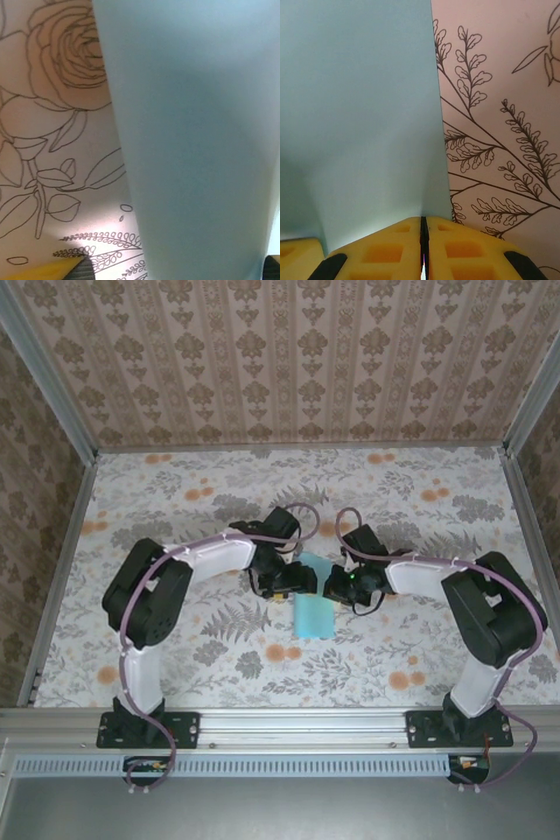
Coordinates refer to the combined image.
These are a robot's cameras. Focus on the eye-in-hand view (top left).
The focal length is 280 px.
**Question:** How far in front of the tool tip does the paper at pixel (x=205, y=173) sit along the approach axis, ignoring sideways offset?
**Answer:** Roughly 0.9 cm.

